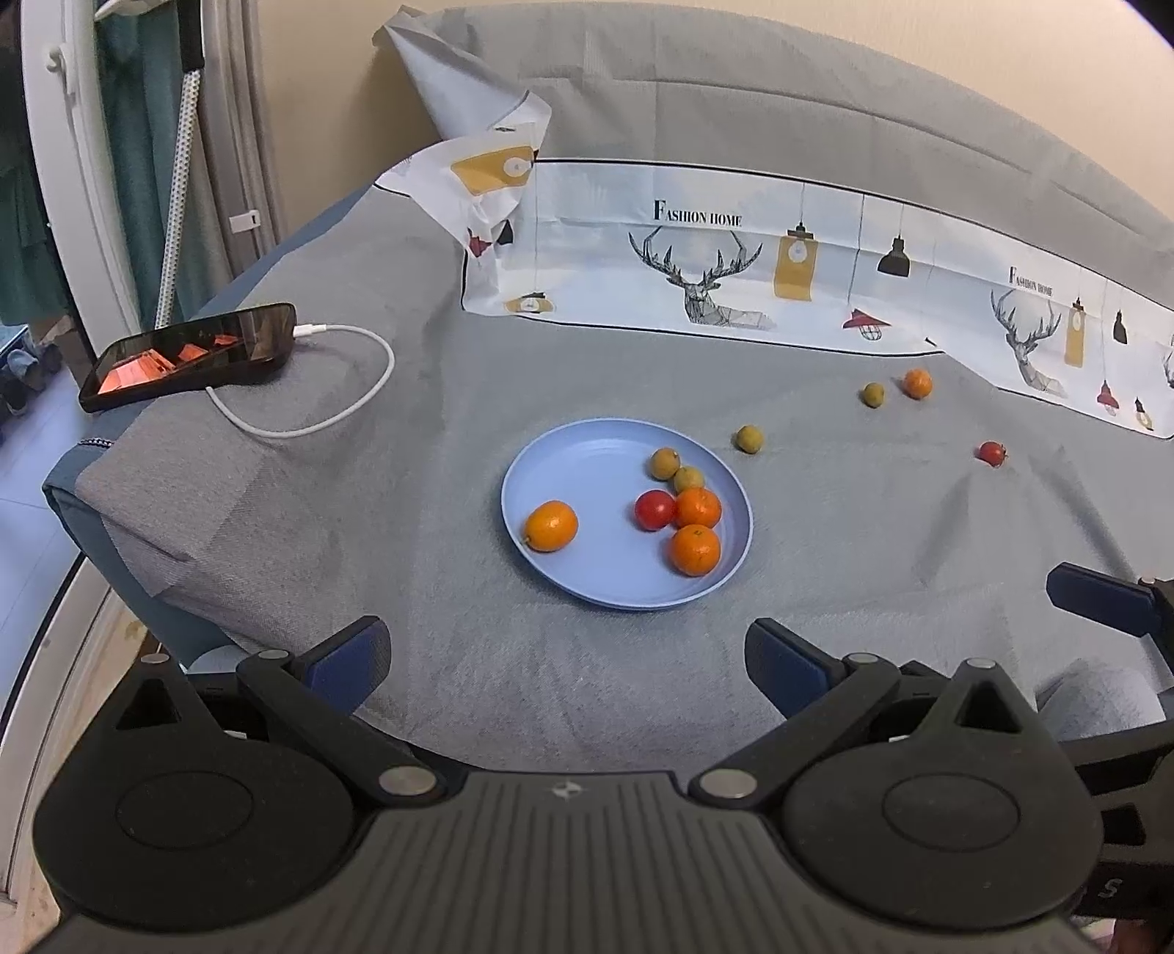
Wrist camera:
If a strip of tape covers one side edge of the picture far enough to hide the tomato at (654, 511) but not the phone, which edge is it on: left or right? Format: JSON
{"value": "right"}
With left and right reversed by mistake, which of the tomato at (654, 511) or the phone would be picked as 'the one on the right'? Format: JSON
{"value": "the phone"}
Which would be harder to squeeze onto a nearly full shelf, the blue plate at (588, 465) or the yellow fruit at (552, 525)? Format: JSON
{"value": "the blue plate"}
